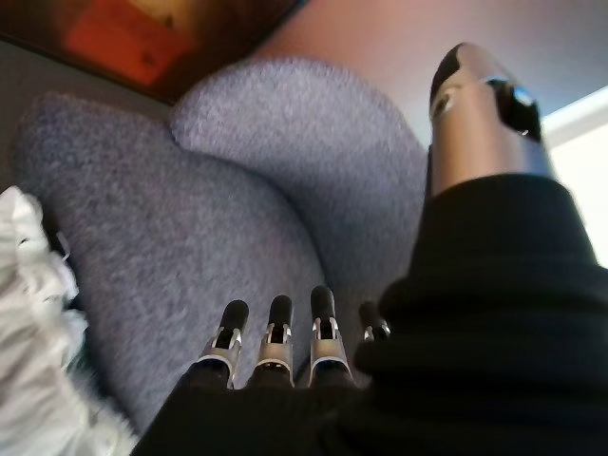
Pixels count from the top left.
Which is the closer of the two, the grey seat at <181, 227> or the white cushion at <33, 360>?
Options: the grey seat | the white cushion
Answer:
the white cushion
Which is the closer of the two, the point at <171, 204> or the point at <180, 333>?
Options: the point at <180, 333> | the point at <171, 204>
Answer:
the point at <180, 333>
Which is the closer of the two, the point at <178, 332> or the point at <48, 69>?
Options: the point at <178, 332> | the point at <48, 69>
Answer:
the point at <178, 332>
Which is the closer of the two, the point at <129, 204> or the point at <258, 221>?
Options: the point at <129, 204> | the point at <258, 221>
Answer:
the point at <129, 204>
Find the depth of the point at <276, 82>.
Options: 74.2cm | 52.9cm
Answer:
52.9cm
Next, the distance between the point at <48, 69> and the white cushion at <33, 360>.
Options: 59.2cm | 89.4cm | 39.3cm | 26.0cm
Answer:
89.4cm
